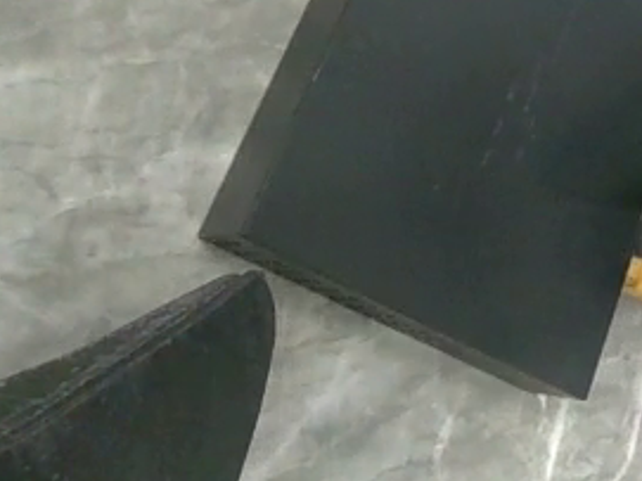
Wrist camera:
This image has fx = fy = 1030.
Is pixel 202,437 at a shallower depth than pixel 567,259? (yes/no)

Yes

Taking depth into account, what's the distance between pixel 79,406 and pixel 567,259? Report lengths in cm. Roughly is fine. Tell me briefly.

Roughly 17 cm.

distance from camera to pixel 456,164? Report lengths in cm. Roughly is fine. Tell me briefly.

23 cm.

Judging from the image, how far is pixel 501,55 from pixel 202,437? Report lengths in cm. Roughly is fine. Tell me briefly.

About 14 cm apart.

Please report the distance between the lens and pixel 501,55. Report lengths in cm. Roughly is fine. Tell me briefly.

Depth: 24 cm.

